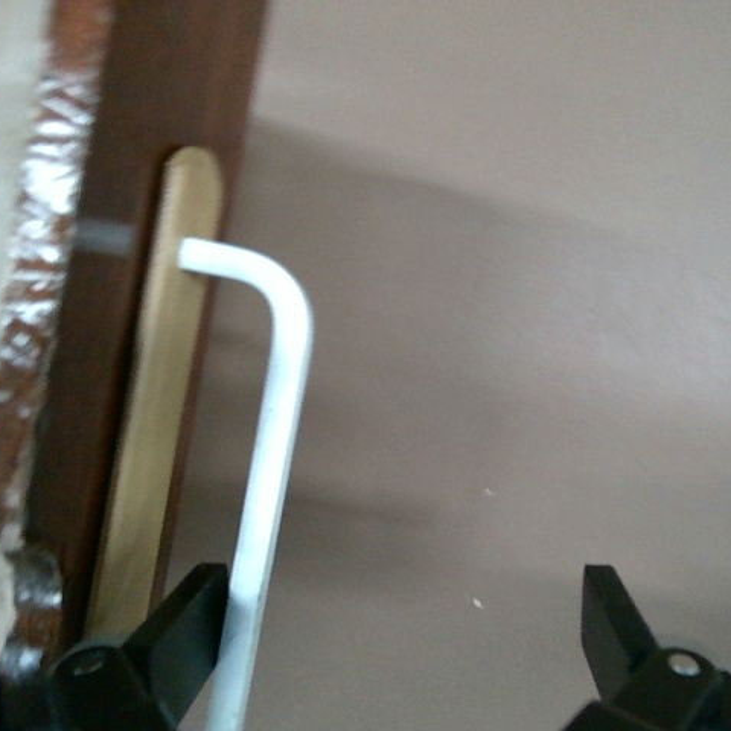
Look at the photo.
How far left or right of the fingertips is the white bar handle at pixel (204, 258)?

I'd say 41 millimeters left.

